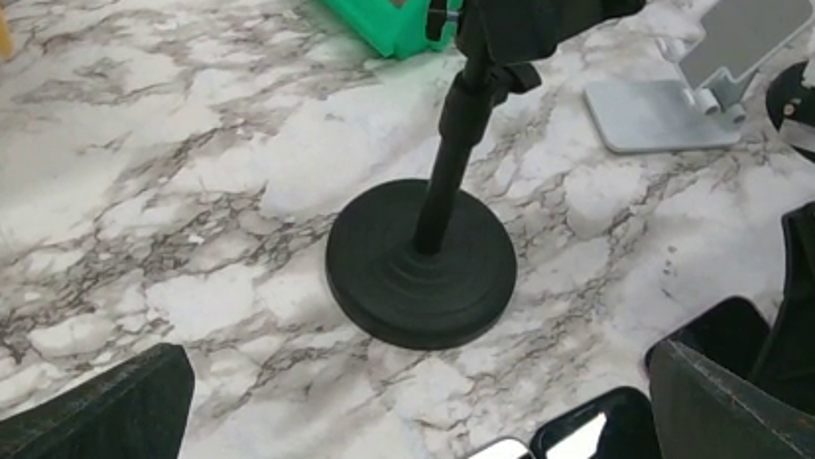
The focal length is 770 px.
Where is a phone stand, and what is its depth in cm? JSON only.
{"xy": [745, 28], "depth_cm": 50.7}
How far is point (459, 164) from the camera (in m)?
0.373
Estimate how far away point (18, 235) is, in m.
0.421
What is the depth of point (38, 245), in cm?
42.1
